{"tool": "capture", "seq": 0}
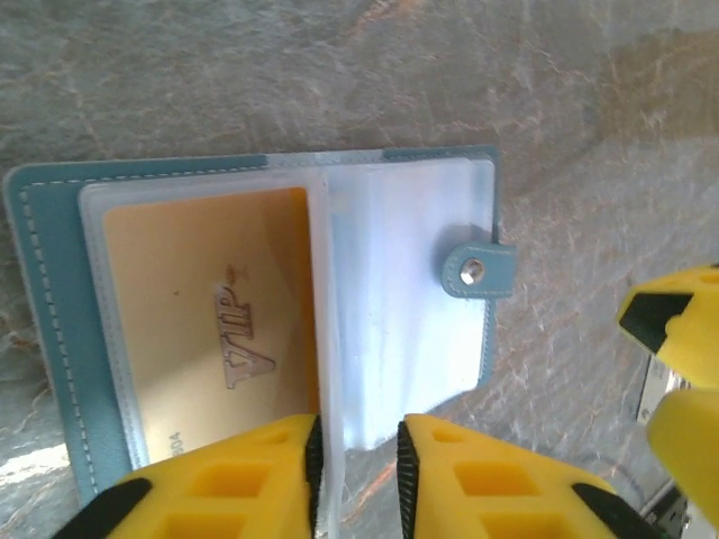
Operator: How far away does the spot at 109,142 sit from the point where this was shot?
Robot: 4.0 inches
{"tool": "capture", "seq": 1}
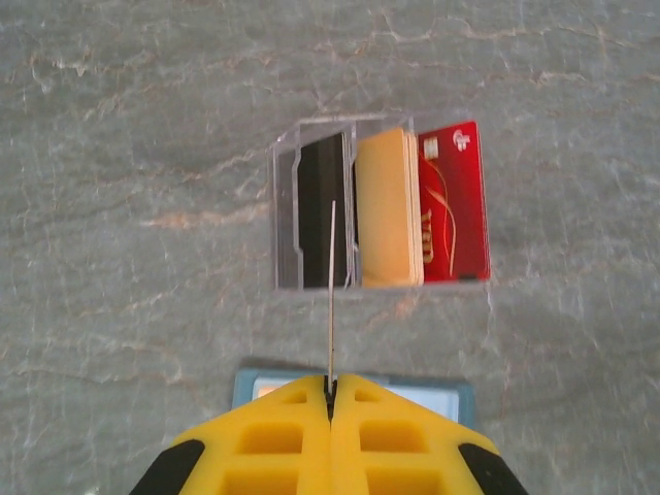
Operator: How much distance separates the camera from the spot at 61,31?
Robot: 10.9 inches
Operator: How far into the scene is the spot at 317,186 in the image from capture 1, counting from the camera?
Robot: 9.5 inches
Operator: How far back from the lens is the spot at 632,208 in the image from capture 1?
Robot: 12.0 inches
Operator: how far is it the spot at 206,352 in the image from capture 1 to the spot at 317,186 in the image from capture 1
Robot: 5.1 inches
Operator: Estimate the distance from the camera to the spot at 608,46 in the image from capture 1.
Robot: 12.6 inches
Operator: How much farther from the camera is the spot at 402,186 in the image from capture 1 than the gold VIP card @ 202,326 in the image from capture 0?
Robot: 4.4 inches
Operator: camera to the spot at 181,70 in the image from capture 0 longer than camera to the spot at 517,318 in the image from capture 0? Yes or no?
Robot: no
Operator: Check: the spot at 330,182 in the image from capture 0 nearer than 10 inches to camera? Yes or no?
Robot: yes
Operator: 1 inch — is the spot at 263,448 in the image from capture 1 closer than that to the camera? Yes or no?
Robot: no
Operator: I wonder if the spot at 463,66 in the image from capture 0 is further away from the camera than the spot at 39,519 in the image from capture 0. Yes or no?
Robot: yes
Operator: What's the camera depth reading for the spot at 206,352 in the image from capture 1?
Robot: 10.3 inches
